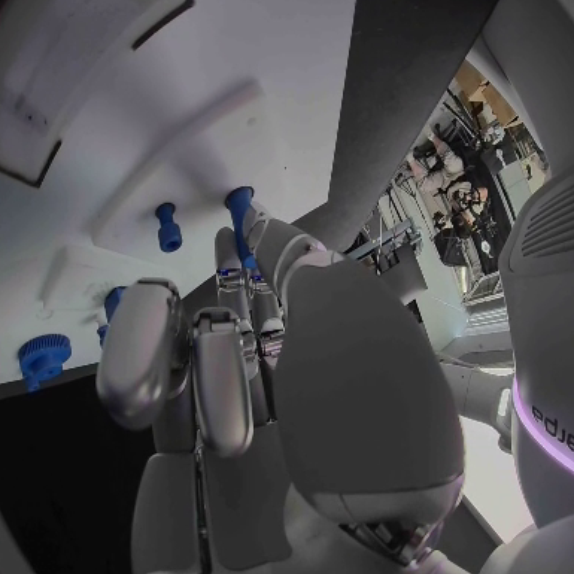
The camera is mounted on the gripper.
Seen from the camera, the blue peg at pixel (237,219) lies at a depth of 13.3 centimetres.
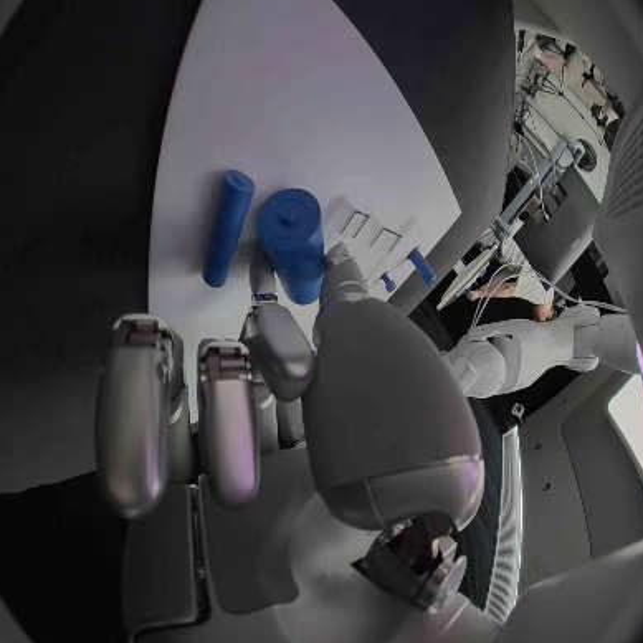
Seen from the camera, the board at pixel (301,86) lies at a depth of 7.7 centimetres.
